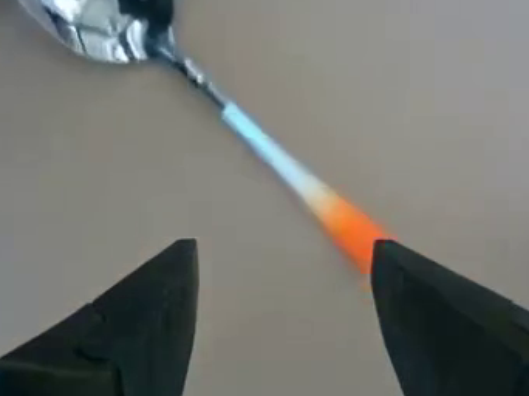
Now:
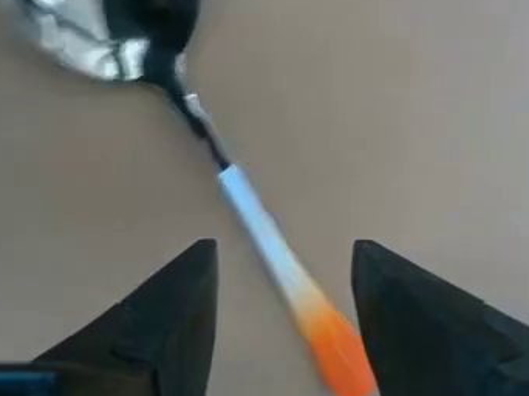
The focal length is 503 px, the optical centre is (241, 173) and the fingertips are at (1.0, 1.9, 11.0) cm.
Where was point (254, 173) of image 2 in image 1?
[251, 107]
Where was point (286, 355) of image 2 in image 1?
[308, 254]
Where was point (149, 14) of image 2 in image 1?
[139, 7]
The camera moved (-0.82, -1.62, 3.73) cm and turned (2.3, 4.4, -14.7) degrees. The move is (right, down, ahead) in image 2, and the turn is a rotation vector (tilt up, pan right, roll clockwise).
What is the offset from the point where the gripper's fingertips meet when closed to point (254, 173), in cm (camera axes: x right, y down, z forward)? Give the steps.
Match in image 1: (251, 107)
Lens distortion: small
Corrected for the turn = (251, 107) rotated by (-2.3, -4.4, 14.7) degrees = (227, 127)
Shift in y = 127 - 173 = -46 px
Pixels from centre = 127 - 173 = -46 px
Depth = (focal length * move down - pixels from centre * move ahead) / shift = (503 * (-1.62) - (-46) * 3.73) / (-46) = (-814.86 - (-171.58)) / (-46) = -643.28 / (-46) = 14.0 cm
Right of the camera = (x - centre x) * depth / focal length = (254 - 241) * 14.0 / 503 = 0.4 cm
Down from the camera = (y - centre y) * depth / focal length = (173 - 173) * 14.0 / 503 = 0.0 cm
From the fingertips = (right, down, depth) - fingertips = (0.4, 0.0, 14.0) - (1.0, 1.9, 11.0) = (-0.6, -1.9, 3.0) cm
Between the fingers? no
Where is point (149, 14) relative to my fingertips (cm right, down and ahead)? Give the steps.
Match in image 1: (139, 7)
Lens distortion: small, but the shift is too small to rely on once the turn is undone
Depth: about 11.7 cm
Right of the camera = (x - centre x) * depth / focal length = (149 - 241) * 11.7 / 503 = -2.1 cm
Down from the camera = (y - centre y) * depth / focal length = (14 - 173) * 11.7 / 503 = -3.7 cm
From the fingertips = (right, down, depth) - fingertips = (-2.1, -3.7, 11.7) - (1.0, 1.9, 11.0) = (-3.1, -5.6, 0.7) cm
Between the fingers? no
